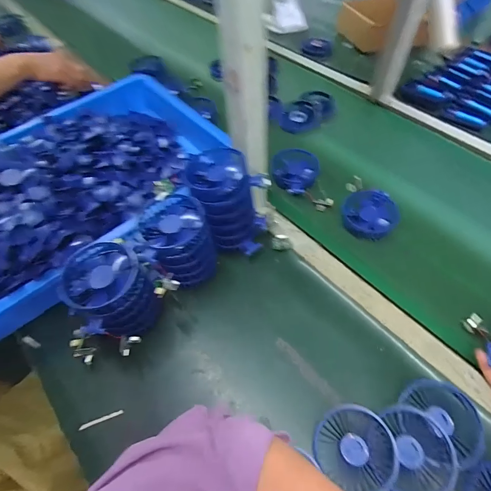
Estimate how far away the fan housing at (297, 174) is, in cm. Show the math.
Edges: (270, 170), (319, 170)
True size ≈ 9.4 cm
Size in pixels = 319 - 270 = 49 px
Focal length ≈ 330 px
Distance = focal length · true size / size in pixels = 330 · 9.4 / 49 = 63.3 cm
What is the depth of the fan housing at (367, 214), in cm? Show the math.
Edges: (341, 213), (399, 213)
True size ≈ 10.0 cm
Size in pixels = 399 - 341 = 58 px
Distance = focal length · true size / size in pixels = 330 · 10.0 / 58 = 56.9 cm
